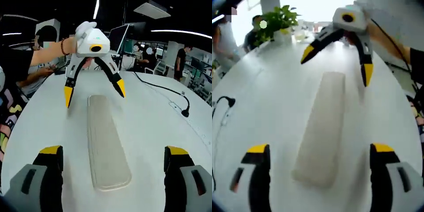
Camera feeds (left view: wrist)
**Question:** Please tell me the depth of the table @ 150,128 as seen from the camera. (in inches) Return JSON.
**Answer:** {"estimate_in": 9}

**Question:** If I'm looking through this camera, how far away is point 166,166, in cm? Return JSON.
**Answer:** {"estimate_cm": 7}

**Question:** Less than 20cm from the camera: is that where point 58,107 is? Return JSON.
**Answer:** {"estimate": false}

